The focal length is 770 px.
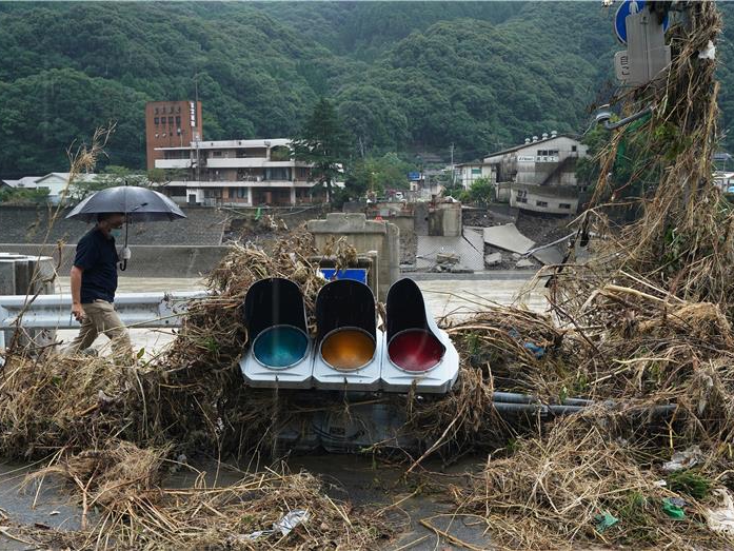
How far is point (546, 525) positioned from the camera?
3.58 m

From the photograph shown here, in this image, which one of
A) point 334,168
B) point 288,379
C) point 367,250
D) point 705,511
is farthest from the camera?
point 334,168

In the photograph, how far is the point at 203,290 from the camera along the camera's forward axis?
5.77 meters

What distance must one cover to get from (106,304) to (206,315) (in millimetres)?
1815

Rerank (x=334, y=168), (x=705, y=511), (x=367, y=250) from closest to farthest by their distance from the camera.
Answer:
(x=705, y=511), (x=367, y=250), (x=334, y=168)

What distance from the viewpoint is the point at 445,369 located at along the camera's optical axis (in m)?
4.43

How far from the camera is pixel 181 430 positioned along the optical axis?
4896 mm

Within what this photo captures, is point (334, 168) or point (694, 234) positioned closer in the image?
point (694, 234)

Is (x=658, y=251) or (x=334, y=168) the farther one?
(x=334, y=168)

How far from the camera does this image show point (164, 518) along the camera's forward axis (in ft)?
12.0

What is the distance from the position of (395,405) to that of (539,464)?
1093mm

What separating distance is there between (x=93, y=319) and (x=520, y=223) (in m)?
57.1

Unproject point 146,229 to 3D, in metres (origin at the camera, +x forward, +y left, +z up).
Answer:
(58.47, 16.71, 3.52)

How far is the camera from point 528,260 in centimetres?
4624

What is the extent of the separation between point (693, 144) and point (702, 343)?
2033 millimetres

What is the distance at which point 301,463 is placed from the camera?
4710 mm

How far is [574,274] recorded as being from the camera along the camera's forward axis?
633cm

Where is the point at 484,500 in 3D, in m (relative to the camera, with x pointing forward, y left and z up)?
(3.90, -0.60, -1.14)

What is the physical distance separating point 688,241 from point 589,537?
3306 millimetres

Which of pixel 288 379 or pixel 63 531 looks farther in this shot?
pixel 288 379

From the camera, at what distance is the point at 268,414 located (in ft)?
15.6

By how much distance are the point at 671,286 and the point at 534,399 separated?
183cm

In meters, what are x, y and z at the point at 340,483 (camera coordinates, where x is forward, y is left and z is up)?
(4.38, 0.15, -1.18)
